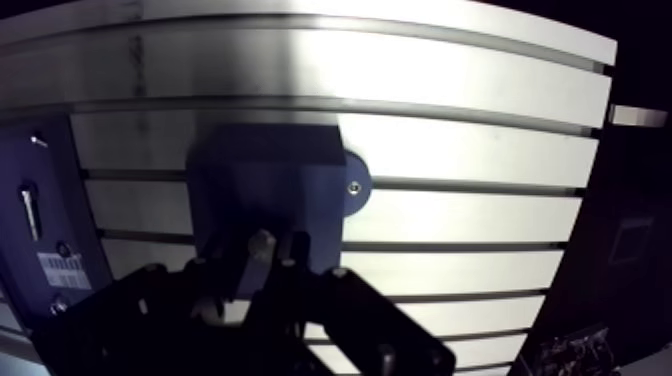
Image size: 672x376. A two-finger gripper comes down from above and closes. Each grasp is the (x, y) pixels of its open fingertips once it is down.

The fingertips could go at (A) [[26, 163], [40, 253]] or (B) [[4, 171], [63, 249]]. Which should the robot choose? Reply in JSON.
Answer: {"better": "A", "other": "slips"}

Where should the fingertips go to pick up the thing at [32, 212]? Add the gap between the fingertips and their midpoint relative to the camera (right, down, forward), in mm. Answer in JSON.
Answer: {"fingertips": [[19, 208], [47, 214]], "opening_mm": 32, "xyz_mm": [-238, 10, 237]}

